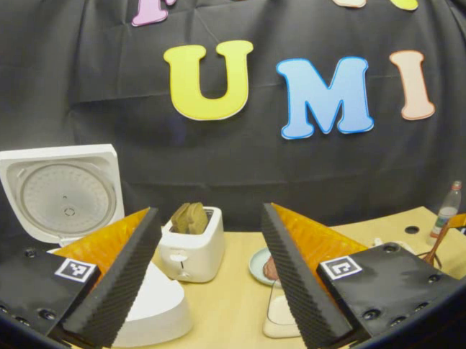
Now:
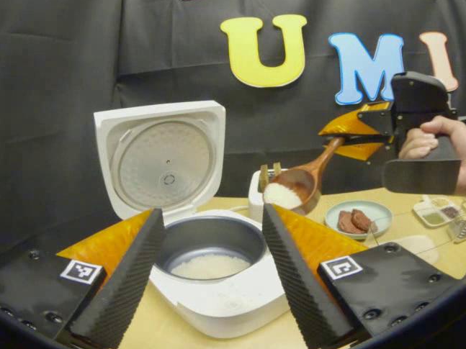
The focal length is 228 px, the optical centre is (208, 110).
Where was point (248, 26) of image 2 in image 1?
[191, 54]
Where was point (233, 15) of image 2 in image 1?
[178, 42]
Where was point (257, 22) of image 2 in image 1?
[200, 50]
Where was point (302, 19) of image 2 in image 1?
[248, 45]
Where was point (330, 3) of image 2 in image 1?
[284, 25]
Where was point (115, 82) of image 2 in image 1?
[68, 110]
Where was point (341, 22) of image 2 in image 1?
[293, 46]
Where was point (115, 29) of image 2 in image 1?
[72, 56]
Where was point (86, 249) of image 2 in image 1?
on the gripper
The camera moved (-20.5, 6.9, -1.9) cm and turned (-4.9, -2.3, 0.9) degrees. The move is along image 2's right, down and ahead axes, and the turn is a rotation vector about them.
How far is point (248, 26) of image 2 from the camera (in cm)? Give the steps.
Match in image 1: (191, 54)
Lens distortion: too large to triangulate
Depth by eye ≈ 89.3 cm
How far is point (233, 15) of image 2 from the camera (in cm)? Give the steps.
Match in image 1: (178, 42)
Lens distortion: too large to triangulate
Depth by eye ≈ 91.7 cm
